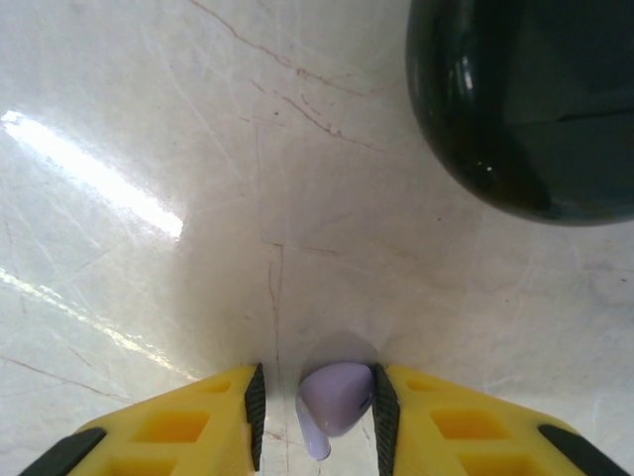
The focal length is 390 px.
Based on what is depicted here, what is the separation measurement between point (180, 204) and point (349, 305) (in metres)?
0.039

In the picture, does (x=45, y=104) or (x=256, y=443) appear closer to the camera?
(x=45, y=104)

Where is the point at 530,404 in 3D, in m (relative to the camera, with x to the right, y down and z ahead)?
(0.054, 0.041, 0.096)

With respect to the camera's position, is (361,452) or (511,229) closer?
(511,229)

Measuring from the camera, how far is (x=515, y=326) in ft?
0.274

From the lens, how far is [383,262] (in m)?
0.076

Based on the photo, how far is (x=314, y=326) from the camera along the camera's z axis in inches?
3.32

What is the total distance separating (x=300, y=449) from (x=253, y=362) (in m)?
0.034

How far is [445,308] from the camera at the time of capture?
0.268ft

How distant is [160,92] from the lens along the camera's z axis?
0.202ft

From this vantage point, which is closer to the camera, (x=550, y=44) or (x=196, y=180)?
(x=550, y=44)

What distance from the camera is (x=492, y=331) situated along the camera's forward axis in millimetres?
84

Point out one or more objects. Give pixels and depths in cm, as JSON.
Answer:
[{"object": "glossy black case", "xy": [525, 99], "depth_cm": 4.5}, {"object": "tabletop", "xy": [150, 298], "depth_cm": 8.1}]

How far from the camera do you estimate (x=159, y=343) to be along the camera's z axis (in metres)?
0.087

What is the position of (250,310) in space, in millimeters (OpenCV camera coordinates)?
(-13, 15, 82)

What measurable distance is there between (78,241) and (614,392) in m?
0.125

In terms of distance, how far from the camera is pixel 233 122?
0.064 m
